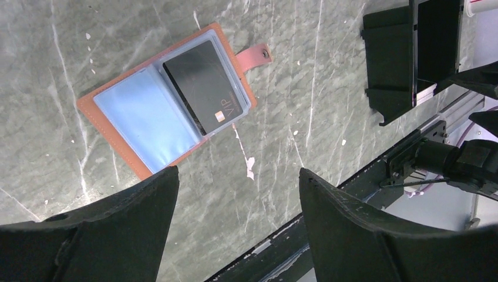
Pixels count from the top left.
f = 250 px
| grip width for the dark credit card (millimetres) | 53 |
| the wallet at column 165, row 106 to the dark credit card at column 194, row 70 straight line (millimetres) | 46 |
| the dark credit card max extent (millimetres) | 83 |
